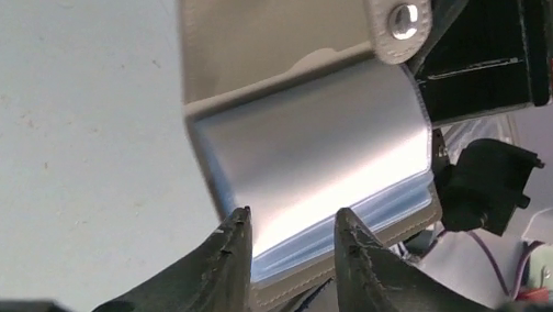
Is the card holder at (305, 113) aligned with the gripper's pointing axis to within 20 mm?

yes

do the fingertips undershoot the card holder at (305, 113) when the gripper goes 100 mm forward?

no

